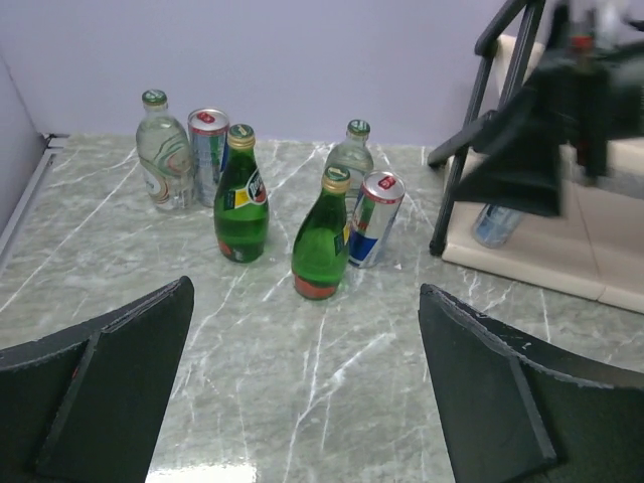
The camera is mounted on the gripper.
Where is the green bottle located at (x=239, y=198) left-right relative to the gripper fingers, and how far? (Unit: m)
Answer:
Left by 0.09m
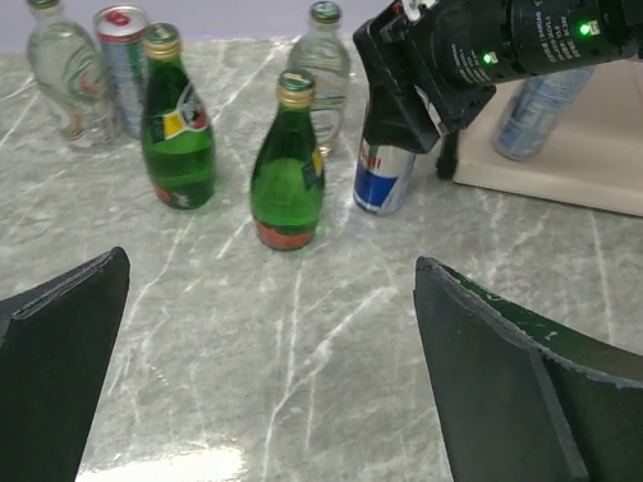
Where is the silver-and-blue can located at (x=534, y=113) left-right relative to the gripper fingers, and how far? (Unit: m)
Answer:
Right by 0.24m
